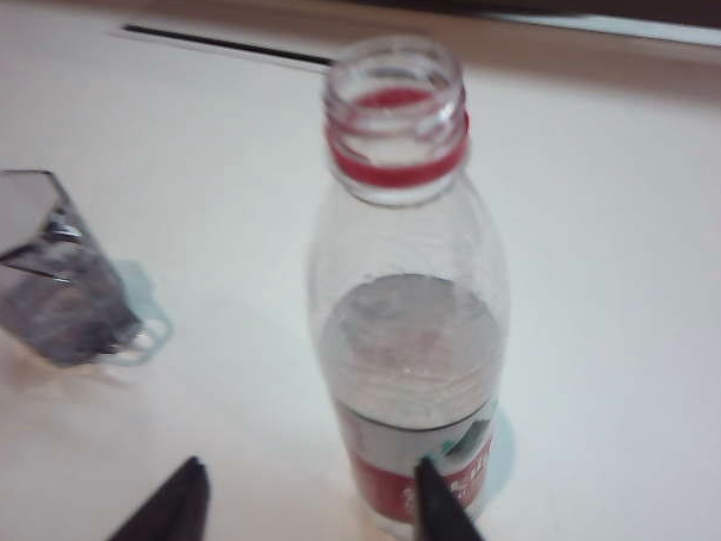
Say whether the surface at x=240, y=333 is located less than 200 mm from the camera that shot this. No.
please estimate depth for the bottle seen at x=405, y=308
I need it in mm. 137 mm.
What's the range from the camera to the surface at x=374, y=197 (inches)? 4.7 in.
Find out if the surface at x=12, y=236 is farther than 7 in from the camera Yes.
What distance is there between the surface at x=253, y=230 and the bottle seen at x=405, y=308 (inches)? 11.8 in.
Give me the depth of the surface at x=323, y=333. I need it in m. 0.155 m.
